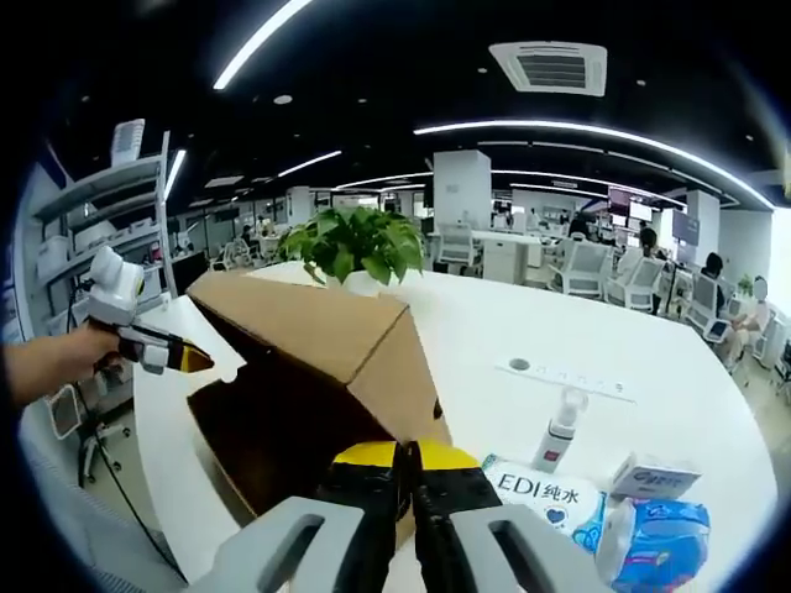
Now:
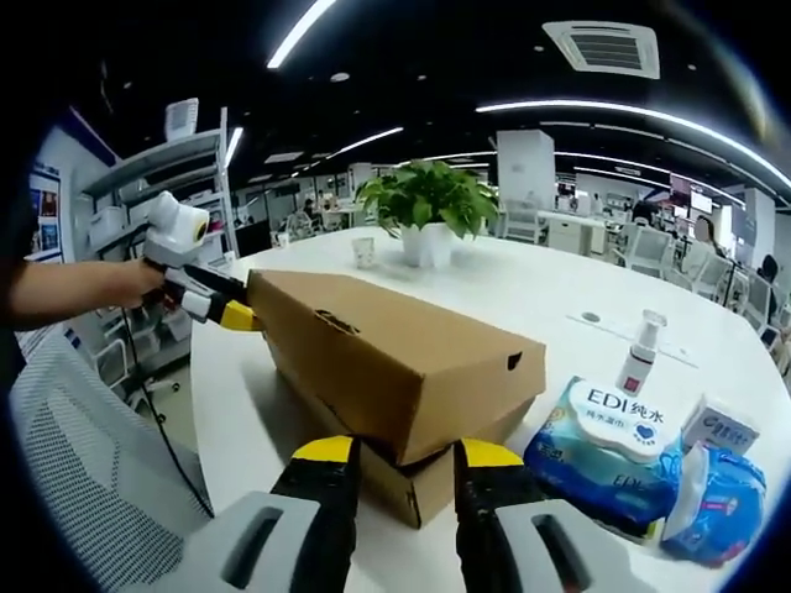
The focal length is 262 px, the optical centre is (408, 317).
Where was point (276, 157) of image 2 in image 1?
[217, 181]
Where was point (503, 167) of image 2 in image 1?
[439, 188]
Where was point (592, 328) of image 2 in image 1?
[521, 377]
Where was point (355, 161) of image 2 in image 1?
[293, 185]
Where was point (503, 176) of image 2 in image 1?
[438, 196]
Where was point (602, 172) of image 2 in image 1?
[539, 187]
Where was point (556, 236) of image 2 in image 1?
[491, 256]
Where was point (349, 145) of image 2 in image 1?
[288, 168]
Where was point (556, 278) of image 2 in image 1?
[486, 318]
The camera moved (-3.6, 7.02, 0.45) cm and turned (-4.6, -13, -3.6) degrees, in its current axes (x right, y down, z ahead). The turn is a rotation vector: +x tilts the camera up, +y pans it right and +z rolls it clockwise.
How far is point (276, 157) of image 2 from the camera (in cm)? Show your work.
In image 1: (217, 181)
Lens distortion: too large to triangulate
Depth ≈ 456.1 cm
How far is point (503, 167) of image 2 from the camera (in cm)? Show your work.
In image 1: (439, 188)
Lens distortion: too large to triangulate
Depth ≈ 463.0 cm
